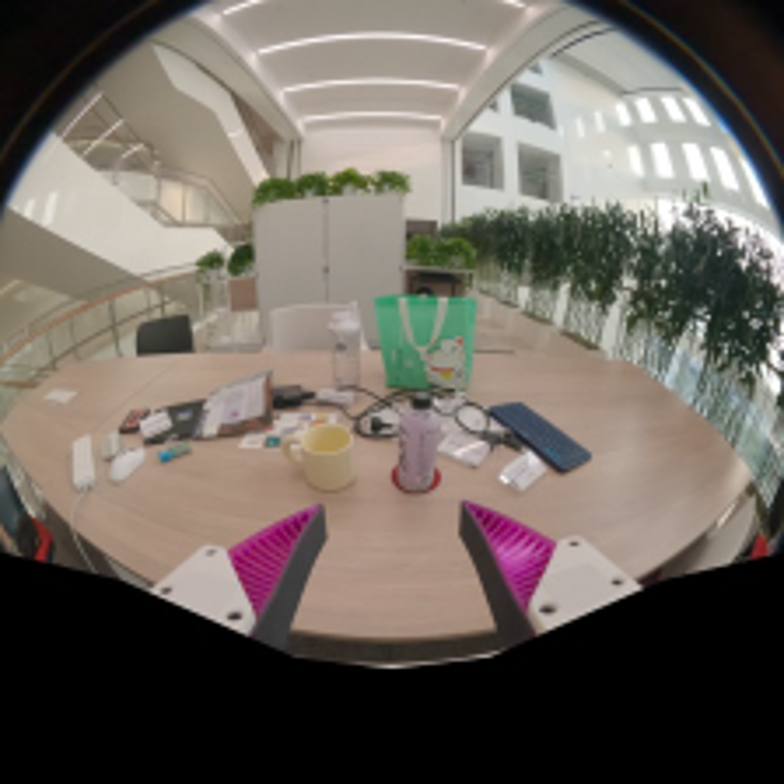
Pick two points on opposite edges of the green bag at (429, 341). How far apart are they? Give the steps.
Real span ≈ 25.1 cm
Edge pixels: (379, 341), (470, 341)
Span in the image = 470 − 379 = 91 px
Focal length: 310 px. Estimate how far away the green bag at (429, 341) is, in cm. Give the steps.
Distance from the camera = focal length × real span / span in the image = 310 × 25.1 / 91 = 85.5 cm
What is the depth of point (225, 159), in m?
3.996
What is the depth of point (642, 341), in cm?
206.4
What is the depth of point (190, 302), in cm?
414.9
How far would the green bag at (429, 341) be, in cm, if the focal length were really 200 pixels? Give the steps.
Distance from the camera = focal length × real span / span in the image = 200 × 25.1 / 91 = 55.2 cm
